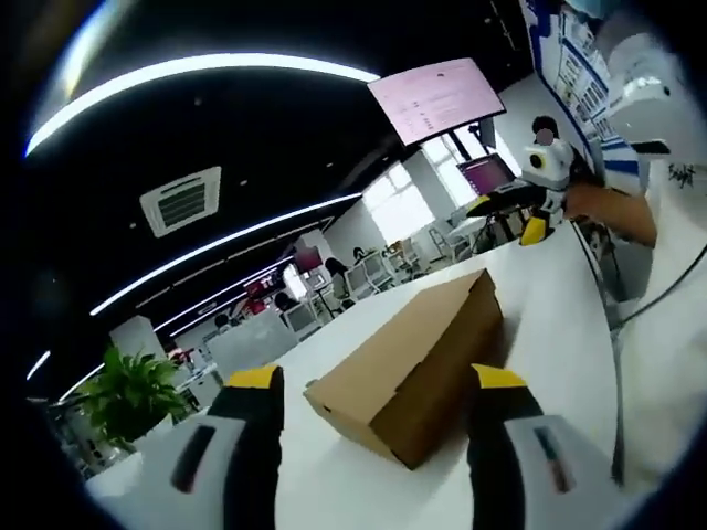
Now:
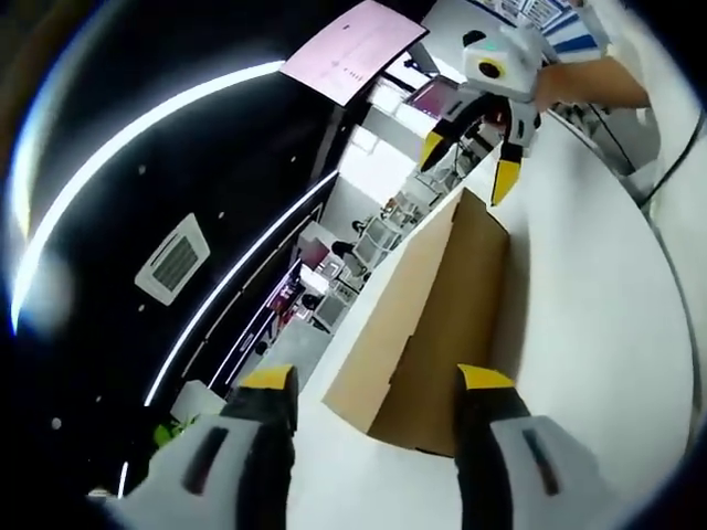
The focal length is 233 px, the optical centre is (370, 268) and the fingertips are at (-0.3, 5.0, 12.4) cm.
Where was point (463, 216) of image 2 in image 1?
[477, 291]
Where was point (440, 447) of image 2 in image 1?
[407, 455]
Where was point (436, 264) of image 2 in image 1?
[445, 325]
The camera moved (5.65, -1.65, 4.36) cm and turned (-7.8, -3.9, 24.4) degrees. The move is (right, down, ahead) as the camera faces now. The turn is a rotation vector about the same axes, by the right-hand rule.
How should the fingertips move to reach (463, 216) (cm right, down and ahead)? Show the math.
Same point in image 1: (477, 291)
Lens distortion: too large to triangulate
Depth by eye ≈ 25.3 cm
Right of the camera ≈ 10.9 cm
Down from the camera ≈ -6.0 cm
Offset = (right, down, depth) - fingertips = (10.9, -6.0, 25.3) - (-0.3, 5.0, 12.4) = (11.2, -11.0, 12.9) cm
Would the fingertips close on that exact spot? no
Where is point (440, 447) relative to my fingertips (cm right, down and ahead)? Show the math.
Same point in image 1: (407, 455)
Lens distortion: noticeable, but triangulation still works here
Without the rotation = (407, 455) rotated by (7.8, 3.9, -24.4) degrees = (482, 380)
Parallax in y = 380 - 447 = -67 px
Pixels from centre = 380 - 268 = 112 px
Depth = (focal length × move down - pixels from centre × move ahead) / parallax = (233 × (-1.65) - 112 × 4.36) / (-67) = (-384.45 - 488.32) / (-67) = -872.77 / (-67) = 13.0 cm
Right of the camera ≈ 5.2 cm
Down from the camera ≈ 13.4 cm
Offset = (right, down, depth) - fingertips = (5.2, 13.4, 13.0) - (-0.3, 5.0, 12.4) = (5.5, 8.4, 0.6) cm
Would the fingertips close on that exact spot? no
